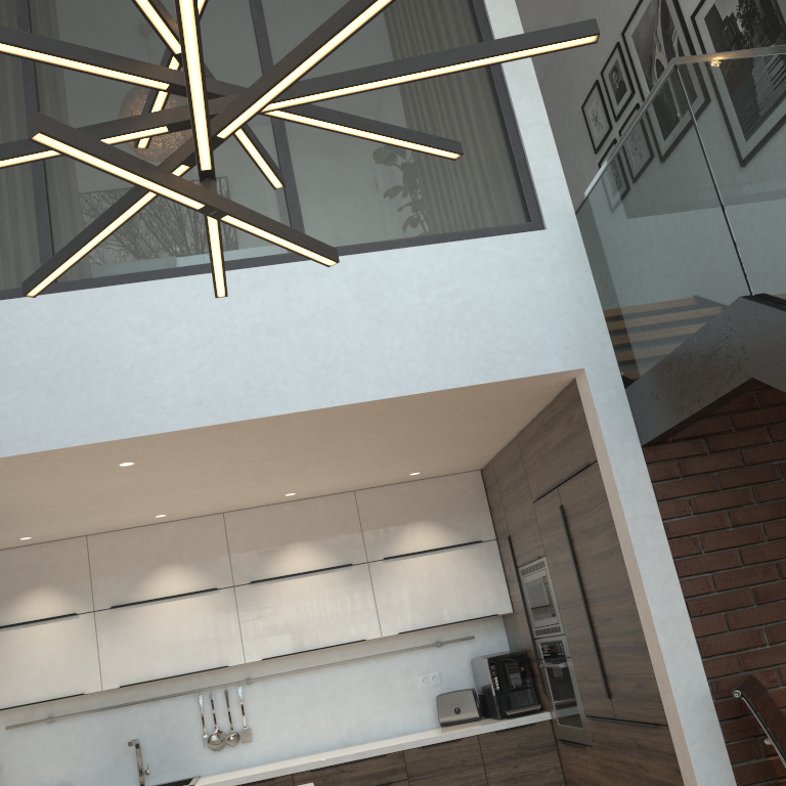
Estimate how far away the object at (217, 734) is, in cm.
572.0
